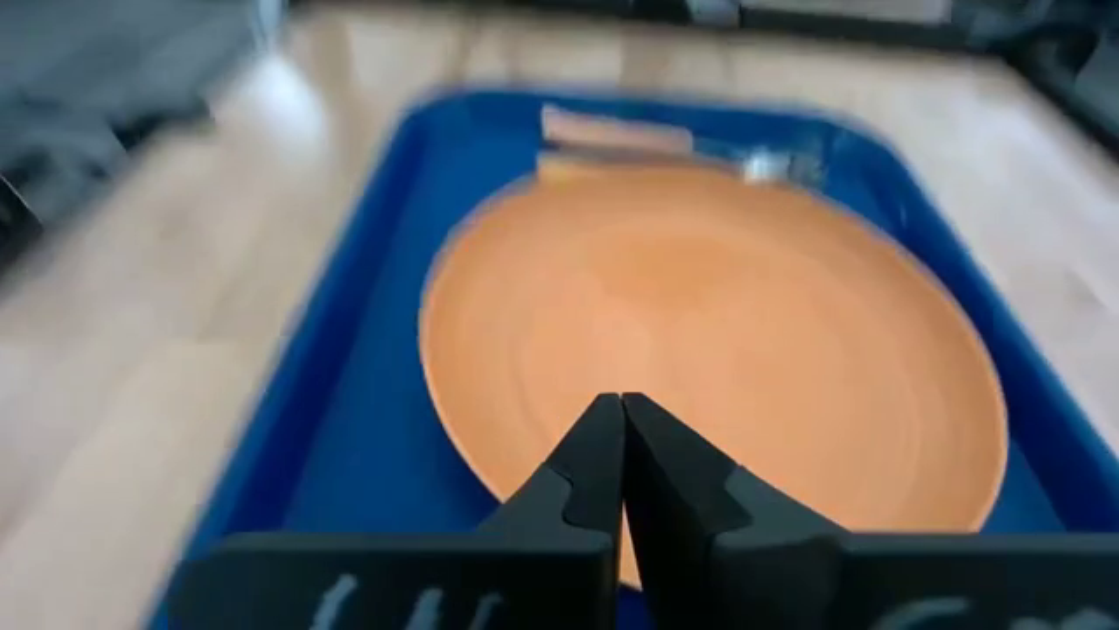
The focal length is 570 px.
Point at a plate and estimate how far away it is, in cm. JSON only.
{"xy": [677, 282], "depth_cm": 29.7}
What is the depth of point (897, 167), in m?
0.378
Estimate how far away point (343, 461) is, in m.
0.229
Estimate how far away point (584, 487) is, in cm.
6.7
